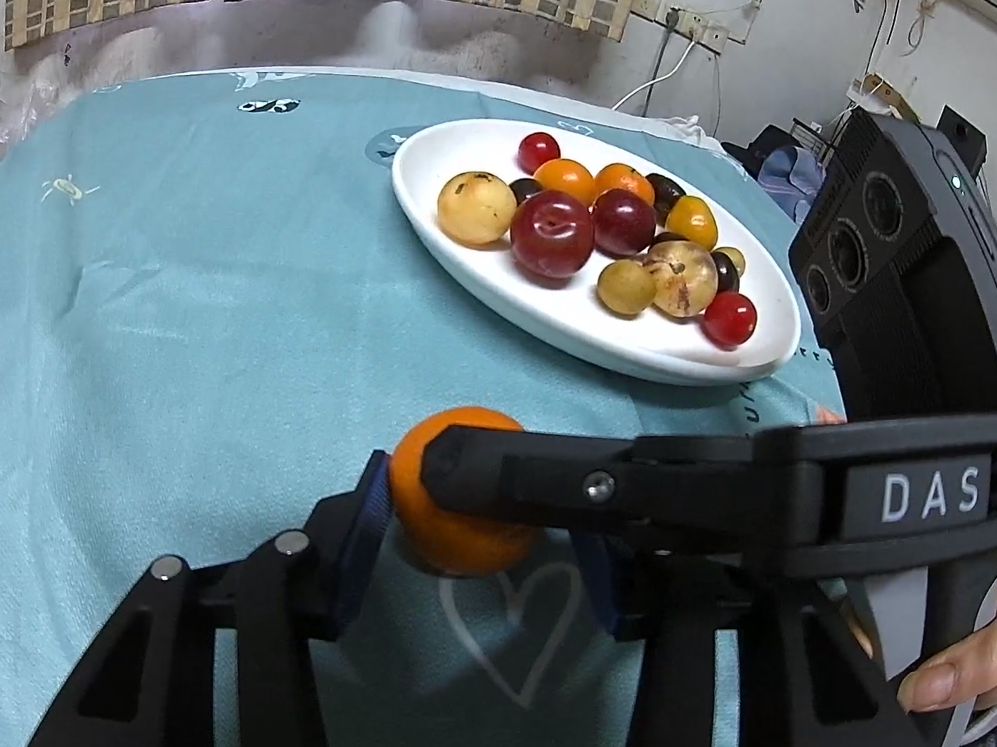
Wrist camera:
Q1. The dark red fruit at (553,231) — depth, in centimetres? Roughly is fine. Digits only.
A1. 19

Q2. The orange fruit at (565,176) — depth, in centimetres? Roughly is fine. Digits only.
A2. 24

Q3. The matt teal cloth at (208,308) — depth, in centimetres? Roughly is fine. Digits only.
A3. 15

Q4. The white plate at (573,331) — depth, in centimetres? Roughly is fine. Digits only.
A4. 15

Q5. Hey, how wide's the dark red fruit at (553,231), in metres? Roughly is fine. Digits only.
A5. 0.04

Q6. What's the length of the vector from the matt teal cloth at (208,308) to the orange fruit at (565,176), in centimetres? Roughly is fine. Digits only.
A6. 20

